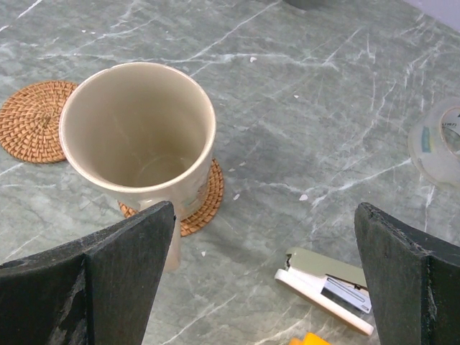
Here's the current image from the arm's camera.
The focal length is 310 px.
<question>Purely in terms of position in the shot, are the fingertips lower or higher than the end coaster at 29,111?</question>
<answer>lower</answer>
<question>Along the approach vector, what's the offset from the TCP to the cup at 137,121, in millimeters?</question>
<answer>111 mm</answer>
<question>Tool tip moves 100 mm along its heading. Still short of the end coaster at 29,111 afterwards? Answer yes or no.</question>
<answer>yes</answer>
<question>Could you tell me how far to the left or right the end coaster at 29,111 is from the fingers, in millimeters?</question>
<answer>left 255 mm</answer>
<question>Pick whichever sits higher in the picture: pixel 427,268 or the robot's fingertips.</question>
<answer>the robot's fingertips</answer>
